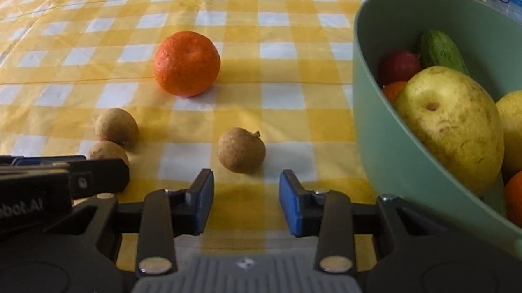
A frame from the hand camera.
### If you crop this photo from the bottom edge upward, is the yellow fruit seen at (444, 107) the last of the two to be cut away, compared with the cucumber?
no

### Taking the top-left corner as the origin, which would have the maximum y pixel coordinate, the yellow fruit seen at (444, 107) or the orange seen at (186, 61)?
the yellow fruit

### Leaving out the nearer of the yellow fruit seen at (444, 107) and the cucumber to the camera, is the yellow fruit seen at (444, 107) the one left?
no

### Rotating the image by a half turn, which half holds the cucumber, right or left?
left

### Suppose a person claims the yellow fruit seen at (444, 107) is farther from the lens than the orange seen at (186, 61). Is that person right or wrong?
wrong

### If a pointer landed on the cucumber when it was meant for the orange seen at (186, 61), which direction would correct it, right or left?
left

